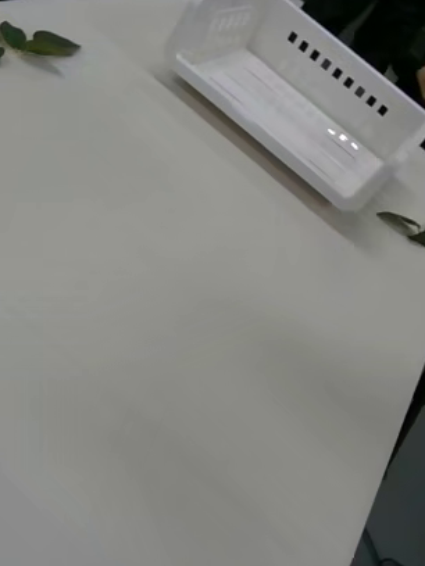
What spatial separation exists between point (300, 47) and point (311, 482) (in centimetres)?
74.1

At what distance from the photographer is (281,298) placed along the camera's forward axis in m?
0.61

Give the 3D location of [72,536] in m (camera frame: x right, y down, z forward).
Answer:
(-0.095, 0.173, 0.372)

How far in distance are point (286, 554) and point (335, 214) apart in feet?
1.59

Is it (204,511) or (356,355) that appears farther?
(356,355)

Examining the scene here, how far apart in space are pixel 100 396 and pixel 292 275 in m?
0.29

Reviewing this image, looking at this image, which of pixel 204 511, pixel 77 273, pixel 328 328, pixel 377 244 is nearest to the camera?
pixel 204 511

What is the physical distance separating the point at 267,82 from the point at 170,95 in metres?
0.23

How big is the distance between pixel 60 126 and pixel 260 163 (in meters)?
0.28

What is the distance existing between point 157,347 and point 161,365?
1.9 cm

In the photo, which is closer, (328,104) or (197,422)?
(197,422)

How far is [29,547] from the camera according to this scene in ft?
1.17

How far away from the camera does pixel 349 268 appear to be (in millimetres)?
704

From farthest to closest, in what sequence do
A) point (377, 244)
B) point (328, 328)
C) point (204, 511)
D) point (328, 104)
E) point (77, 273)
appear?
1. point (328, 104)
2. point (377, 244)
3. point (328, 328)
4. point (77, 273)
5. point (204, 511)

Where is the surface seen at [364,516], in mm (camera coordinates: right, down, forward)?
(136, 210, 477)

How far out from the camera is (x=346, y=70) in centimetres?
91.1

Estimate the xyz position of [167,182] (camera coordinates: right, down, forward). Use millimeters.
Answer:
(-53, -120, 654)

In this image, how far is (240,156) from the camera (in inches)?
29.91

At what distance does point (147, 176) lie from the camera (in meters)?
0.64

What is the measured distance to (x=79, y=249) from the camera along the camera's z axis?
0.53 m

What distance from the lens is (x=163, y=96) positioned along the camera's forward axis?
77.1 cm

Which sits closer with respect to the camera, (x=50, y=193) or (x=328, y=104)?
(x=50, y=193)

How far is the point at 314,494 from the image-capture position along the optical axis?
47.1cm
